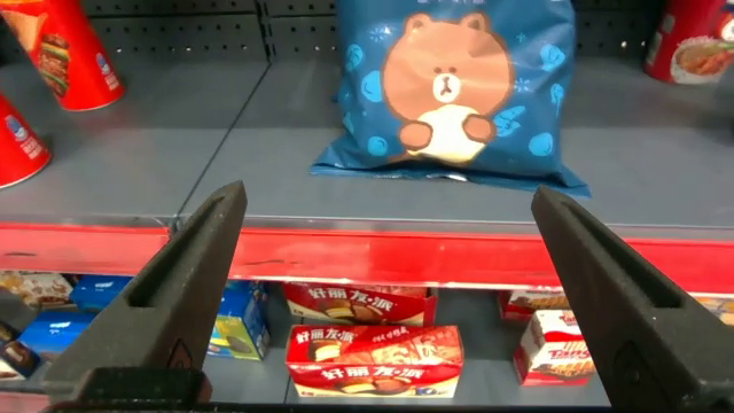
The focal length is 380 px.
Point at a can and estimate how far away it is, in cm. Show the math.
Pixel: (52, 29)
Opposite edges: (35, 64), (92, 30)
Apparent size = sqrt((92 - 35)**2 + (64 - 30)**2) = 66 px
Actual size ~ 6.4 cm
Distance from the camera = focal length * actual size / apparent size = 380 * 6.4 / 66 = 36.8 cm
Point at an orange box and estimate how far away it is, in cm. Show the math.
Pixel: (348, 360)
Opposite edges: (286, 361), (462, 361)
Apparent size = 462 - 286 = 176 px
Actual size ~ 24.3 cm
Distance from the camera = focal length * actual size / apparent size = 380 * 24.3 / 176 = 52.5 cm
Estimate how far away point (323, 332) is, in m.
0.547
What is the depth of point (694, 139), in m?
0.326
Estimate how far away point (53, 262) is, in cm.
28.9
